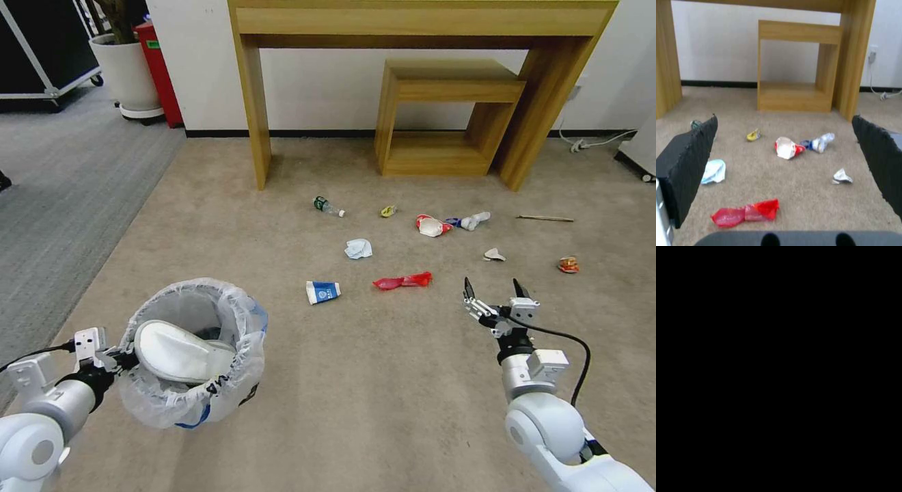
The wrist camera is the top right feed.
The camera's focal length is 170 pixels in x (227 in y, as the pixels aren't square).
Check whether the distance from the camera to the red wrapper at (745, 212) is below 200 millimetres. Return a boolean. False
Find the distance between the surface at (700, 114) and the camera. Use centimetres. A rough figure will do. 112 centimetres
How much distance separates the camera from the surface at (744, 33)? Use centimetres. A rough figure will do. 153 centimetres
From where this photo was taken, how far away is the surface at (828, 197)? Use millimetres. 649 millimetres
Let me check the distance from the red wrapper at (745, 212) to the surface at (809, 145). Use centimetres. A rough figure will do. 47 centimetres
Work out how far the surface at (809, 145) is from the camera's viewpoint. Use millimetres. 884 millimetres
